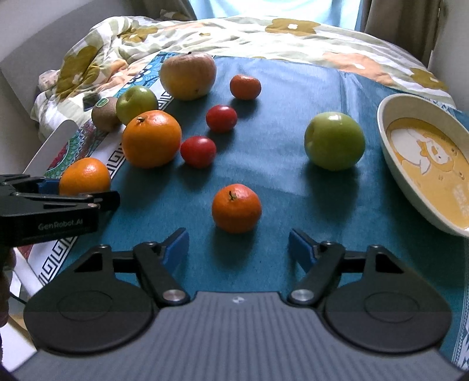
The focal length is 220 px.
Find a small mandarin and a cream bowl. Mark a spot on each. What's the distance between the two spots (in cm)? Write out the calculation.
Small mandarin: at (236, 208), depth: about 14.8 cm
Cream bowl: at (390, 158), depth: about 15.6 cm
Gap in the image plane: about 13.9 cm
Depth gap = 15.6 - 14.8 = 0.8 cm
Straight-line distance = sqrt(gap in the image plane^2 + depth gap^2) = sqrt(13.9^2 + 0.8^2) = 13.9 cm
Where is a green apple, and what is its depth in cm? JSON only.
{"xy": [334, 141], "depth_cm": 16.1}
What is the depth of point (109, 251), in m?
0.079
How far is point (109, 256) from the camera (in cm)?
7.5
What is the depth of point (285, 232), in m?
0.162
